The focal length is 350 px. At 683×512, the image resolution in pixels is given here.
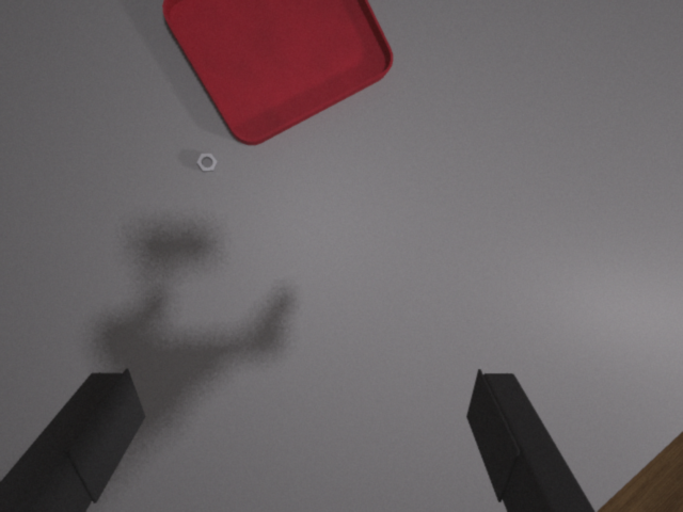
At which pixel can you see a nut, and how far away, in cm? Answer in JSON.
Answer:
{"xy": [205, 157], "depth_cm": 34.3}

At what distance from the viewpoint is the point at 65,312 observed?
1.079 ft

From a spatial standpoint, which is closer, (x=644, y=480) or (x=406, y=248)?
(x=406, y=248)

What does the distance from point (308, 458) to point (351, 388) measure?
0.090 metres

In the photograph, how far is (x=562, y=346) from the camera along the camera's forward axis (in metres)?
0.464

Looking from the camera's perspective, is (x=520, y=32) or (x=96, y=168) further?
(x=520, y=32)

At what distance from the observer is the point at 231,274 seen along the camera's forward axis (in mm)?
361

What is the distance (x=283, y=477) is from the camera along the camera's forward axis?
0.388m

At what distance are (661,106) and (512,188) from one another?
258 millimetres

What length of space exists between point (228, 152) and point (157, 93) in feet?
0.270

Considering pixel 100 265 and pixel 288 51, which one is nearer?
pixel 100 265

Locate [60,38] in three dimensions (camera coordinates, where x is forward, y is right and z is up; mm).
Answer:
(314, -252, 195)

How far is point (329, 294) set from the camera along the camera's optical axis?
0.386m

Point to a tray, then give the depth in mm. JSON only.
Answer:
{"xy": [279, 57], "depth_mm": 355}

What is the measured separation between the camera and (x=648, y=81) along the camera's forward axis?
1.535 feet

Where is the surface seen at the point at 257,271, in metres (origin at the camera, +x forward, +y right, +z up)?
(0.367, -0.088, -0.016)

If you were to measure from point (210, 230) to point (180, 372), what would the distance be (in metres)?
0.148

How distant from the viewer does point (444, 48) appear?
1.306ft

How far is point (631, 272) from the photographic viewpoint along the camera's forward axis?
48.3cm
